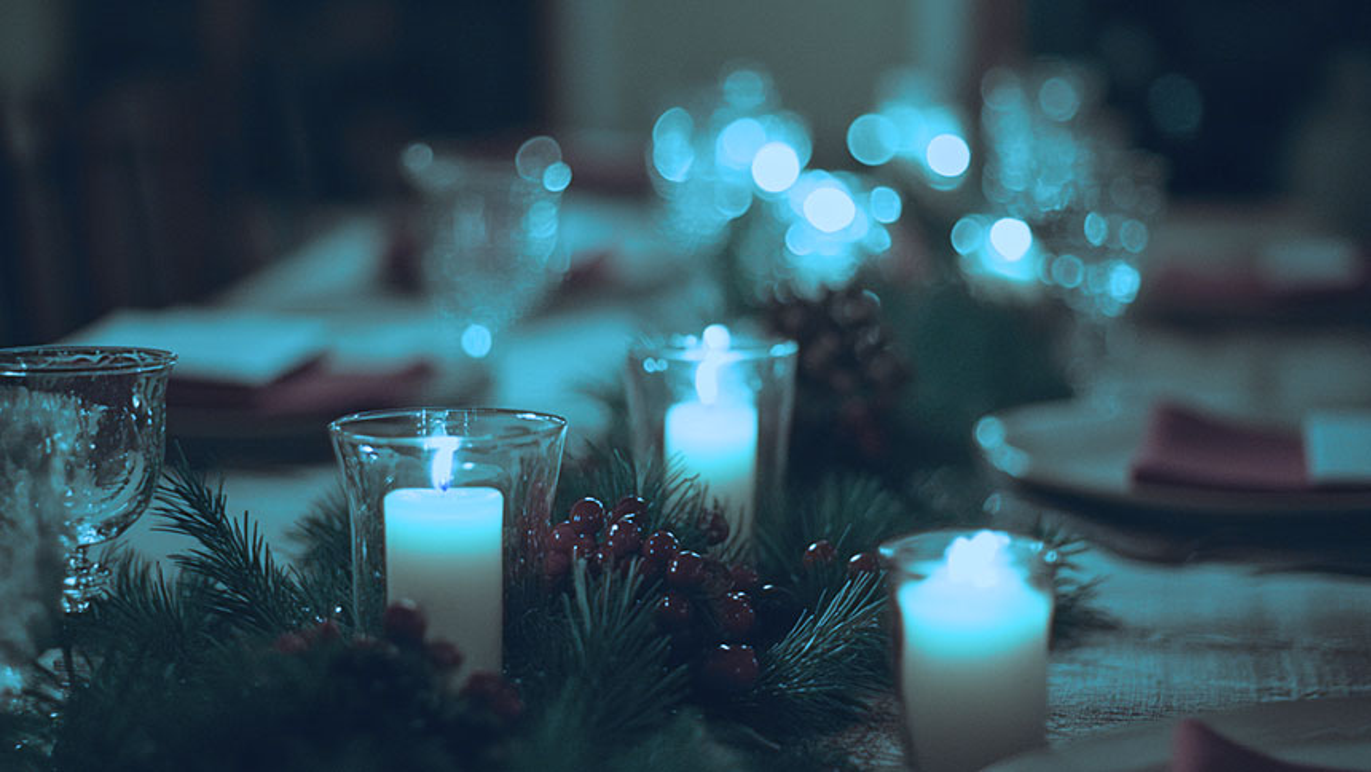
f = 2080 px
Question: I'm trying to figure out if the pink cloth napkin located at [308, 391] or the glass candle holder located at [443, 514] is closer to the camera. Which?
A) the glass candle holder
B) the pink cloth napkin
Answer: A

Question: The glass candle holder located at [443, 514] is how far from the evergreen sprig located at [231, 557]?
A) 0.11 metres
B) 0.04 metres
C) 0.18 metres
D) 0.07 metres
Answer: A

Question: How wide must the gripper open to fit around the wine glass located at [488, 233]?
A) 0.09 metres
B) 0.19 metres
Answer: A

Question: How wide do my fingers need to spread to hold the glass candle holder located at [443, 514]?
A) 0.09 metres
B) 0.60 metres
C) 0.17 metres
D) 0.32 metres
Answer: A

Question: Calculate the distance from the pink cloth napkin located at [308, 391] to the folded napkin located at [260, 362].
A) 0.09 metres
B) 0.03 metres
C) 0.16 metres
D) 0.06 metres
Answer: B

